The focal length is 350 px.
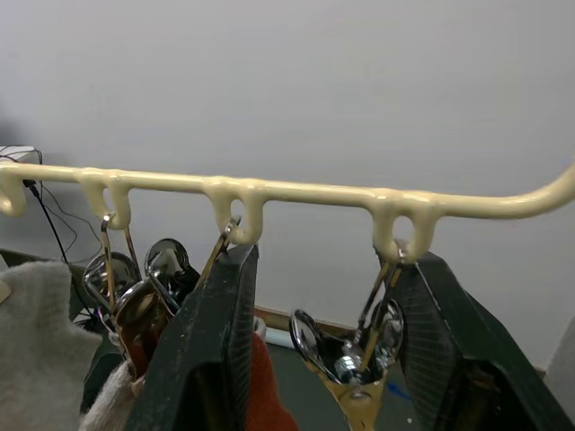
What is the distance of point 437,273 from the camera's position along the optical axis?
78 mm

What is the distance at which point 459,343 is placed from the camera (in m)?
0.06

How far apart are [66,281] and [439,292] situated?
11.6 cm

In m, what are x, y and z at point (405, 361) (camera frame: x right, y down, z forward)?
(0.026, 0.033, 0.078)

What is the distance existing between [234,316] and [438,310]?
0.04 meters

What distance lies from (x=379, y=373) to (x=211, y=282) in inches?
1.97

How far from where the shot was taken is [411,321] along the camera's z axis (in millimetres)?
77

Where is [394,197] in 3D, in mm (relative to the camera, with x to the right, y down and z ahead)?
(25, -4, 82)

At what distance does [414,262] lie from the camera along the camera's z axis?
0.272 feet

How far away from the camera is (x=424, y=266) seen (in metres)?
0.08

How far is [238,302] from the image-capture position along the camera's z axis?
72 millimetres

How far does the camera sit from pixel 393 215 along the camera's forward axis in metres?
0.08

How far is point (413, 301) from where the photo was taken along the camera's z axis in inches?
3.07

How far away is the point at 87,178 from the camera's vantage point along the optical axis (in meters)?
0.10

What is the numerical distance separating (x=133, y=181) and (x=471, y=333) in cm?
9.1

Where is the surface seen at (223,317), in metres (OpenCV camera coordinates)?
(-0.012, 0.020, 0.067)

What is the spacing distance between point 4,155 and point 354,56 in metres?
0.84
